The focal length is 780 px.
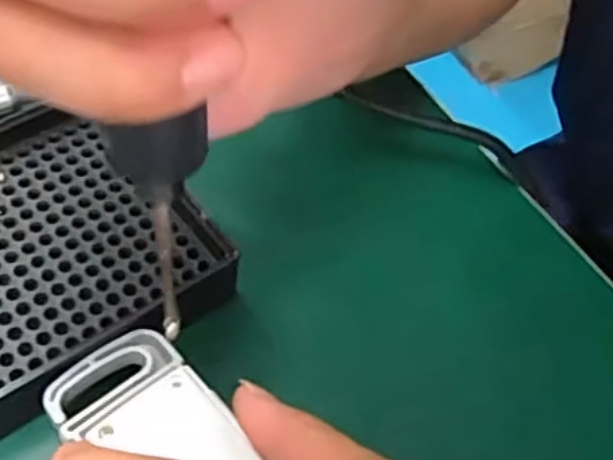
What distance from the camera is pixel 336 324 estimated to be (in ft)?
0.84

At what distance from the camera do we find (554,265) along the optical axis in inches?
11.26

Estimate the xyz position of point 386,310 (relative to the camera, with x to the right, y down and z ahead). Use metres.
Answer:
(0.026, 0.027, 0.263)

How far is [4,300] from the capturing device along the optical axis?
8.93 inches

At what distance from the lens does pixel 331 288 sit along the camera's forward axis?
264mm

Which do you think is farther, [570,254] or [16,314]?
[570,254]

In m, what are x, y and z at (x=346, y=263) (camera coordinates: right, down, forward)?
(0.013, 0.012, 0.271)

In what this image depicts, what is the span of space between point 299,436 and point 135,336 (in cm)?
5.9

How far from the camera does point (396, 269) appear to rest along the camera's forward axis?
0.28 m

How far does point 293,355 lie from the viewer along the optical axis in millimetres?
244

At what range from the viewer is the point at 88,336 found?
0.737 ft

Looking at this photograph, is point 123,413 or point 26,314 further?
point 26,314

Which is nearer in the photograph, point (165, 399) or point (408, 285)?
point (165, 399)

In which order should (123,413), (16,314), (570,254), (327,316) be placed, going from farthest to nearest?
(570,254)
(327,316)
(16,314)
(123,413)

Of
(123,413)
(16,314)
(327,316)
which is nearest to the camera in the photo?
(123,413)

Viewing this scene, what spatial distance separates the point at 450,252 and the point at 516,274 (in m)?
0.02

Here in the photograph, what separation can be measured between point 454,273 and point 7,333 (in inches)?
5.95

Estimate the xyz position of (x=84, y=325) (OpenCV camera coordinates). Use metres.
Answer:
(-0.066, 0.029, 0.227)

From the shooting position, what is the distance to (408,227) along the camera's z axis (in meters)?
0.29

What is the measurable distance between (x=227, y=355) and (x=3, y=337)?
6.8cm

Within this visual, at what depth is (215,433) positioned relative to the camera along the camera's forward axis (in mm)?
200

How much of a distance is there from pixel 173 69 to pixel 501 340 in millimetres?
173
